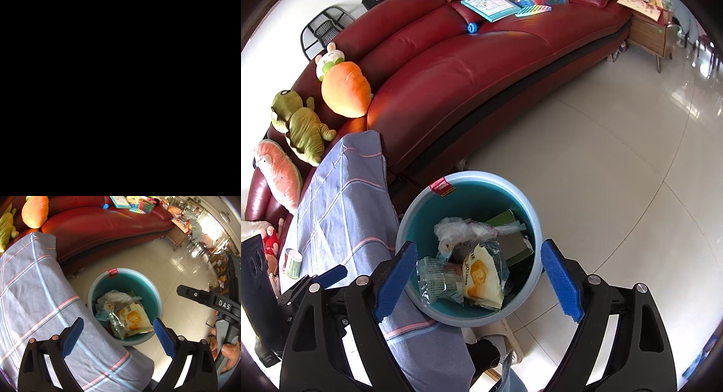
Question: Report the depth difference of the red label at pixel x=442, y=186 with respect to the yellow-and-white snack wrapper at pixel x=482, y=278. Roughly is fine. Say it as you would aloud.
Answer: six centimetres

Question: Quick sanity check: the teal round plastic bin at pixel x=421, y=217 more than 41 centimetres out from the camera? Return a boolean.
Answer: false

Question: Can you tell how far the point at x=608, y=250 is from the camera? Roughly is fine. Say it as you would aloud.
Answer: fifty centimetres

Question: the point at x=505, y=301 further than 49 centimetres from cam
Return a boolean.
Answer: false

Question: Which lies at a shorter distance from the camera: the point at x=526, y=48 or the point at x=402, y=57?
Answer: the point at x=526, y=48

Question: If I'm looking through this camera, how far away is the point at x=551, y=55? Roughly is fine. Say it as you would aloud.
Answer: fifty centimetres

